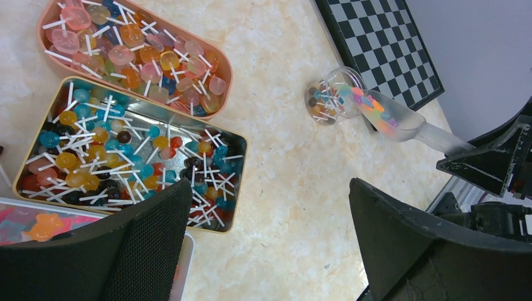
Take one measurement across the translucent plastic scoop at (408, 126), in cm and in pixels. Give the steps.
Physical span ≈ 4.5 cm
Endpoints: (400, 141), (416, 113)
Span in the image = √((416 - 400)² + (141 - 113)²) = 32 px
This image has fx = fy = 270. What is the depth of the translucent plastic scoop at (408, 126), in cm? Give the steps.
Distance from the camera = focal length × physical span / span in the image = 270 × 4.5 / 32 = 38.0 cm
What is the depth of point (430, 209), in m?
0.58
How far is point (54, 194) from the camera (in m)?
0.23
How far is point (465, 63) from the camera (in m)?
0.66
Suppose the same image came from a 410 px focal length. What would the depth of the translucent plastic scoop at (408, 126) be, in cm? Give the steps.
Distance from the camera = focal length × physical span / span in the image = 410 × 4.5 / 32 = 57.7 cm
